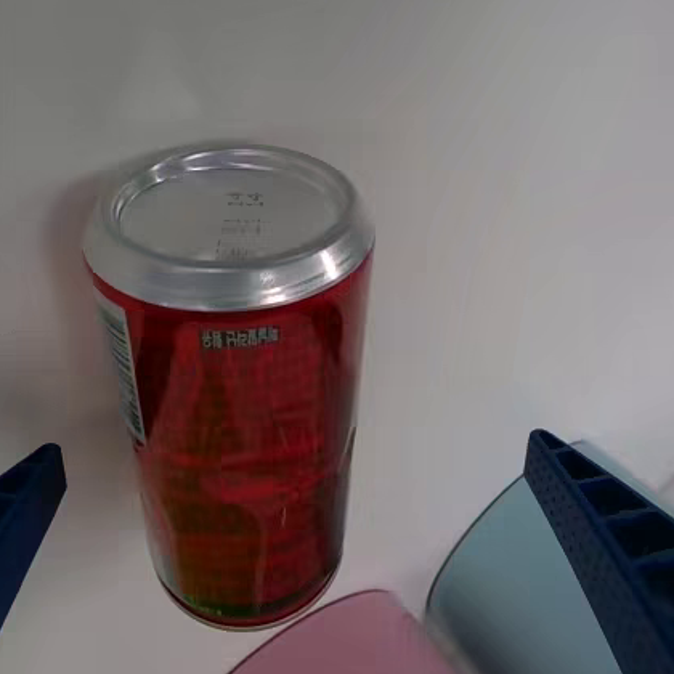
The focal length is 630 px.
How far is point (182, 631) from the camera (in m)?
0.230
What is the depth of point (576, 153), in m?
0.215
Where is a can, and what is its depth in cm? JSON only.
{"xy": [231, 377], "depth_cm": 10.2}
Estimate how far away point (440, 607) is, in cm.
35.6
